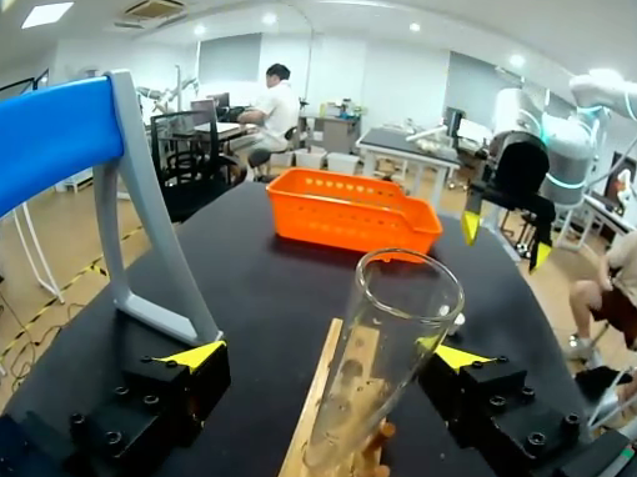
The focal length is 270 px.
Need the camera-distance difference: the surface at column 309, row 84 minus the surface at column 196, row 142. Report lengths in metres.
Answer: 2.98
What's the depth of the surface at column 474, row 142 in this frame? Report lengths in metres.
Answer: 4.18
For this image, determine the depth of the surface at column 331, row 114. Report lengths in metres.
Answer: 3.80
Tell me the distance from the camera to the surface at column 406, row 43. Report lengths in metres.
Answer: 3.79
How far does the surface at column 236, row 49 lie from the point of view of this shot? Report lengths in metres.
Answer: 4.48
